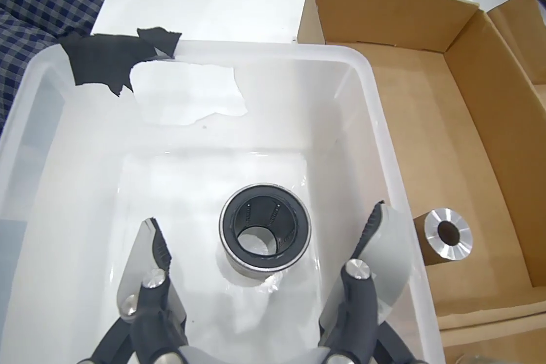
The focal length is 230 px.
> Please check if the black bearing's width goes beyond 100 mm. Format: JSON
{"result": false}
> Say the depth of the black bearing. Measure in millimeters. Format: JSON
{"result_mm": 152}
